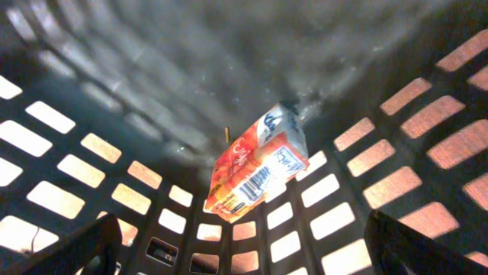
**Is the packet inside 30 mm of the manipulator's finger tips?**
No

